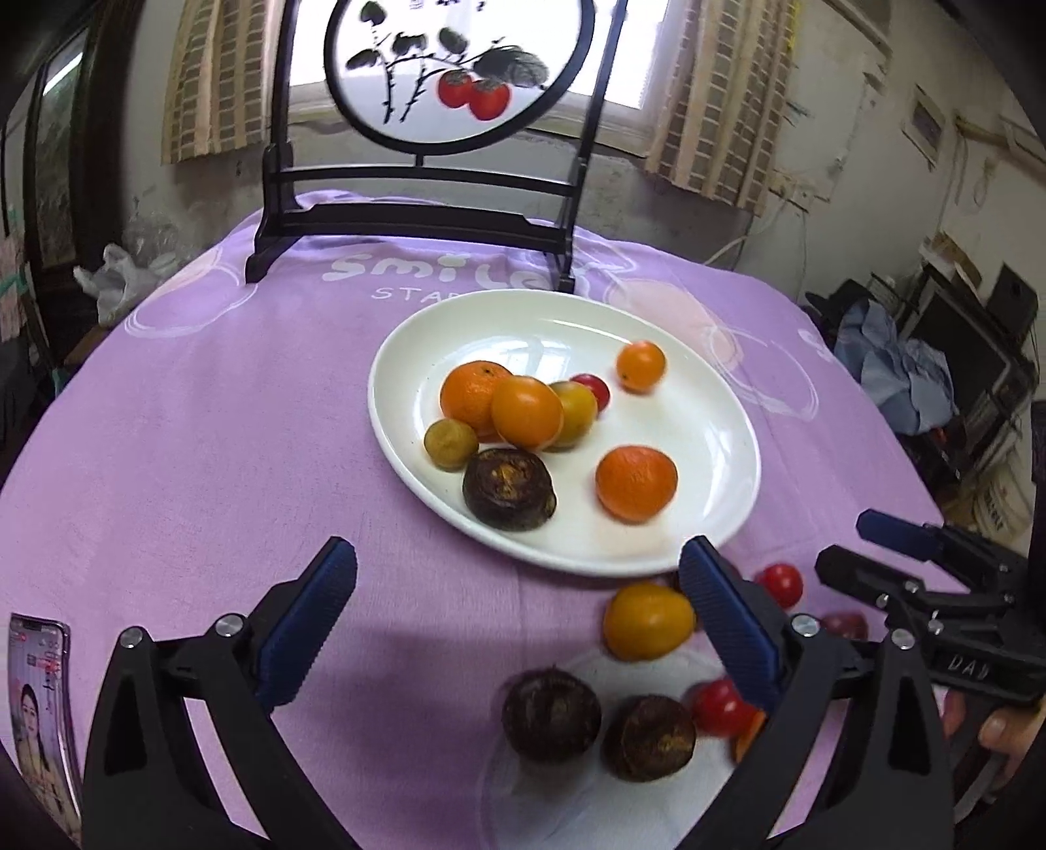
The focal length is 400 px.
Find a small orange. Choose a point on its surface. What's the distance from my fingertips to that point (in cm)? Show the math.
Where the fingertips would meet: pixel (516, 535), depth ≈ 13.1 cm
Small orange: pixel (641, 361), depth ≈ 28.3 cm
Forward = object depth - fingertip depth = 28.3 - 13.1 = 15.2 cm
Right of the fingertips ≈ 9.1 cm
Down from the fingertips ≈ -8.6 cm
Straight-line distance = sqrt(forward^2 + right^2 + down^2) = sqrt(15.2^2 + 9.1^2 + (-8.6)^2) = 19.7 cm
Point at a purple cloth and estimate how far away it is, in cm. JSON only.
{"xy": [208, 446], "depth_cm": 19.6}
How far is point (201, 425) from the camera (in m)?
0.205
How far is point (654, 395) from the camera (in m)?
0.305
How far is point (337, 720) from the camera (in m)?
0.123
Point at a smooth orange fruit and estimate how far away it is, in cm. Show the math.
Pixel: (637, 479)
Opposite edges: (636, 446), (636, 522)
Size in pixels = 522 - 446 = 76 px
Actual size ≈ 4.0 cm
Distance from the camera = focal length * actual size / size in pixels = 400 * 4.0 / 76 = 21.1 cm
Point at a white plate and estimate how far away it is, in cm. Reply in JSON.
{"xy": [550, 337], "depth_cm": 32.6}
